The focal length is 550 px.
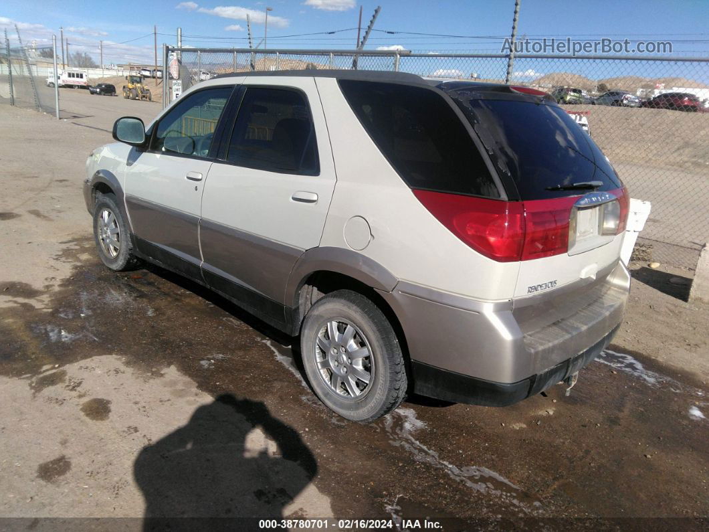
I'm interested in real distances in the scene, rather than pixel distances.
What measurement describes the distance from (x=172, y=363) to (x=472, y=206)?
7.83 ft

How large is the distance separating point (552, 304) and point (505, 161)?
2.56ft

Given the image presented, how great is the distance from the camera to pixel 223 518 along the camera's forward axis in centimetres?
244

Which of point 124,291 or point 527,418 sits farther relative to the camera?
point 124,291

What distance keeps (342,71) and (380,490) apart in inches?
92.8

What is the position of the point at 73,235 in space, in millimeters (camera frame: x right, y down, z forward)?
(-3312, -356, 6449)

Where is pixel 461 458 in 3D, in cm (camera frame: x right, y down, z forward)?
(59, 107, 302)

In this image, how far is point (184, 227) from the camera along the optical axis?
4.17m

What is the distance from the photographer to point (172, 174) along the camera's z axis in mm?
4238

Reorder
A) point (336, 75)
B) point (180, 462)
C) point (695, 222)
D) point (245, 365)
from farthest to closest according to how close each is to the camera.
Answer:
point (695, 222) → point (245, 365) → point (336, 75) → point (180, 462)

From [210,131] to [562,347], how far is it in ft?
9.49

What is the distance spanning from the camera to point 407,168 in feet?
9.04

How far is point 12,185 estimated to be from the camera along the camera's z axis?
28.6 ft

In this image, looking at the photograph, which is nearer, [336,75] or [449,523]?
[449,523]

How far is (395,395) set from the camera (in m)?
2.97

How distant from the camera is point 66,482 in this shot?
8.42 feet

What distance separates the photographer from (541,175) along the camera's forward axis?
106 inches

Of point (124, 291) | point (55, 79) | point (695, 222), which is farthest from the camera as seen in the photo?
point (55, 79)

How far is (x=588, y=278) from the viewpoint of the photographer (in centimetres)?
302

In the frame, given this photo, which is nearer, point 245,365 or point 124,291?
point 245,365

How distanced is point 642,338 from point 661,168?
701 inches

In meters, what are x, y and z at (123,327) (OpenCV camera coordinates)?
(-1.79, 0.48, 4.24)

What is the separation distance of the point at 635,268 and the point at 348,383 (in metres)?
5.29
